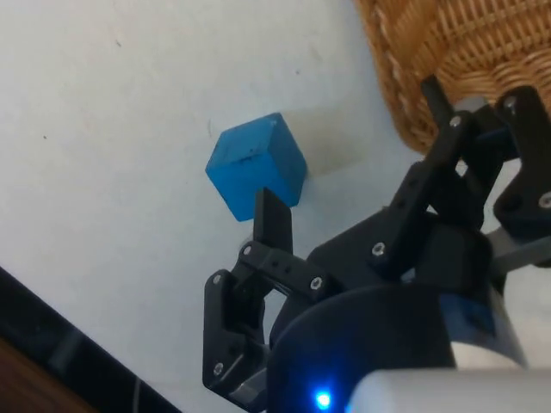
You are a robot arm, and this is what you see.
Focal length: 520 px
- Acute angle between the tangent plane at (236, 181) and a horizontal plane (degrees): 1
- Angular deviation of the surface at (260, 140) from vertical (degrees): 2
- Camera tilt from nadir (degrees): 40
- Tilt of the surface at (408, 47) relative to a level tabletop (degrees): 68
